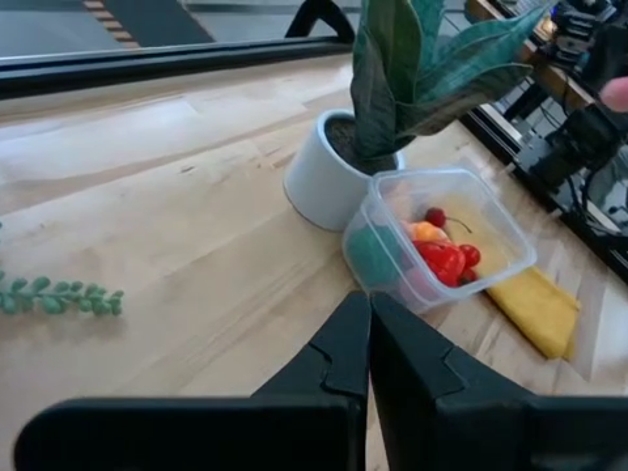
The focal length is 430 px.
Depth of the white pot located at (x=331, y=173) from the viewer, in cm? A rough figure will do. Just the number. 37
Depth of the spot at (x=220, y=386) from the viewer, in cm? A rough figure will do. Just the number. 28
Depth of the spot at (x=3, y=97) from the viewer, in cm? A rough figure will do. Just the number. 33
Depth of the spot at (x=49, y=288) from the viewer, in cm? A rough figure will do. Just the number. 27
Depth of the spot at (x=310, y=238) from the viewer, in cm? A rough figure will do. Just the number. 40
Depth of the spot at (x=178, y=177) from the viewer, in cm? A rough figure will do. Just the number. 37
